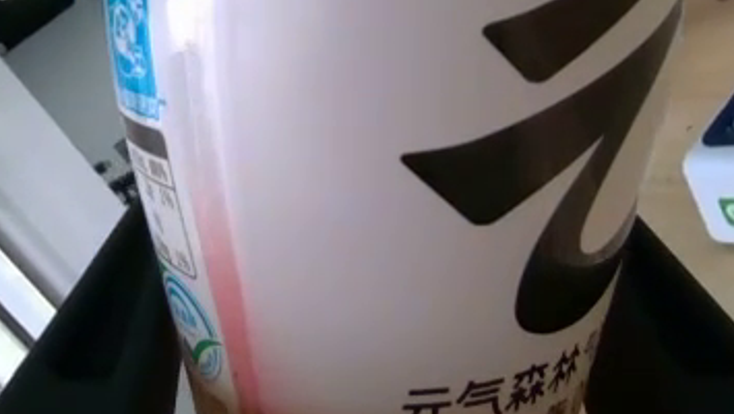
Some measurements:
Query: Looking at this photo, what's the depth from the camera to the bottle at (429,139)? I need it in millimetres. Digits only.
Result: 63
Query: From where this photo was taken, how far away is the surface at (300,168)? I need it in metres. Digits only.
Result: 0.063
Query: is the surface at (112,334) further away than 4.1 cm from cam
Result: yes
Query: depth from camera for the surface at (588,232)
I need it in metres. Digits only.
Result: 0.074
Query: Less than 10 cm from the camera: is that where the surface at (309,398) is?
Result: yes
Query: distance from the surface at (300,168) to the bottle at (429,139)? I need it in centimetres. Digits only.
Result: 1.2
